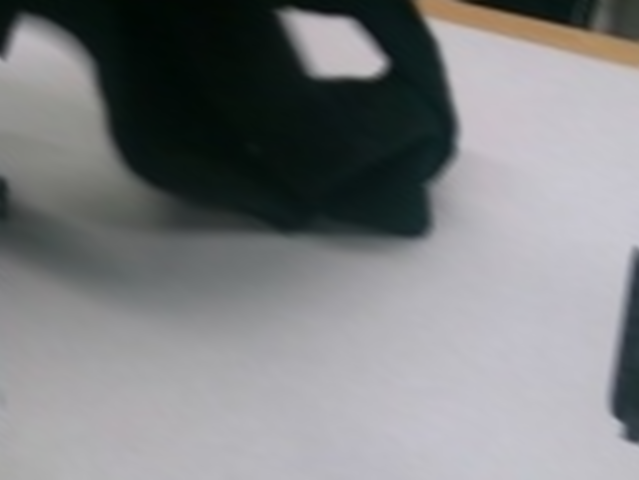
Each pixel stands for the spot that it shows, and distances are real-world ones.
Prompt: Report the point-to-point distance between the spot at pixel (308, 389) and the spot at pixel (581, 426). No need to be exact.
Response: 7 cm

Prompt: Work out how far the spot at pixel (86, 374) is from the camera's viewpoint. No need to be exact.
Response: Roughly 20 cm from the viewpoint.

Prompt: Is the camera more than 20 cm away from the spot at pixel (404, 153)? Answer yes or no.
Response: Yes.

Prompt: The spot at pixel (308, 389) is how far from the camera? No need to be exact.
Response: It's roughly 21 cm from the lens.

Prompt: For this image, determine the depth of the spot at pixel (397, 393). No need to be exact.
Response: Somewhere near 21 cm.

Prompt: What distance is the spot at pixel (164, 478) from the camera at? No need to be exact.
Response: Maybe 18 cm.

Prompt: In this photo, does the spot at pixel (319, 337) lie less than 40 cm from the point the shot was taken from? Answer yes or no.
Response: Yes.

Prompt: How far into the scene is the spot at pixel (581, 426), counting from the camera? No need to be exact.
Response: 21 cm from the camera.

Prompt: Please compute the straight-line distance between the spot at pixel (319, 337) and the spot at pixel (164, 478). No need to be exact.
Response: About 6 cm.

